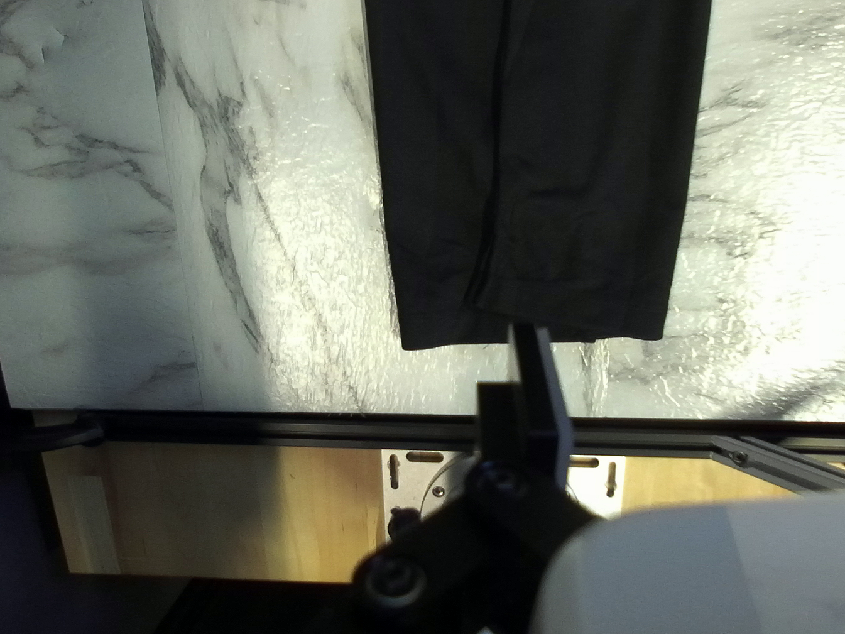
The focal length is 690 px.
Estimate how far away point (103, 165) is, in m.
0.477
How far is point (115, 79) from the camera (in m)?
0.457
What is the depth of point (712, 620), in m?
0.070
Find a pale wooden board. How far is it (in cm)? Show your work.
Position in the image: (242, 512)
Endpoints: (55, 506), (379, 516)
Span in pixels = sqrt((379 - 55)**2 + (516 - 506)**2) = 324 px
Actual span ~ 28.0 cm
Depth = focal length * actual span / span in pixels = 690 * 28.0 / 324 = 59.6 cm
